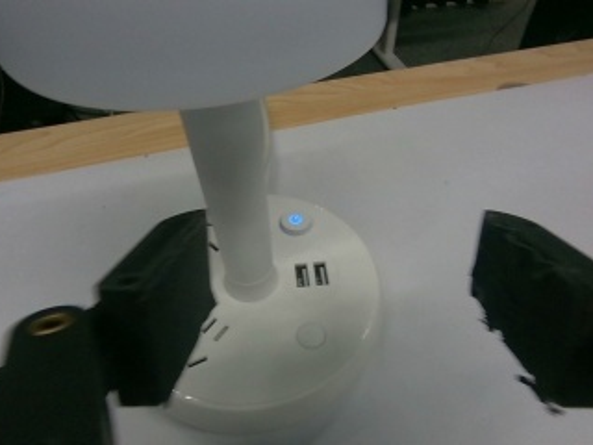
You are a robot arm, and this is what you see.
How far away from the viewer does the stem at [238, 203] sit (cm)?

13.4 cm

Give me the depth of the small blue light at [293, 219]. Use cm.

20.5 cm

Judge whether point [136, 56] lies more than 3 cm away from the camera.

Yes

What depth does the camera see point [251, 284] at (cm)?

16.9 cm

Is point [49, 114] less than 90 cm away from where the picture was taken?

No

